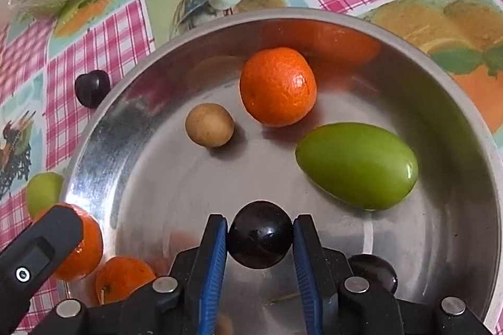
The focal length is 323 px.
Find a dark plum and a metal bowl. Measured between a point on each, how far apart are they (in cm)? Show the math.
Dark plum: at (261, 241), depth ~ 11.2 cm
Metal bowl: at (481, 137), depth ~ 11.1 cm
Gap in the image plane ~ 10.0 cm
Depth gap = 11.2 - 11.1 = 0.1 cm
Distance = sqrt(gap in the image plane**2 + depth gap**2) = sqrt(10.0**2 + 0.1**2) = 10.0 cm
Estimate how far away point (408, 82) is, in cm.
14.1
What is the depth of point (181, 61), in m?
0.18
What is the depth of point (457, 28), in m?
0.17
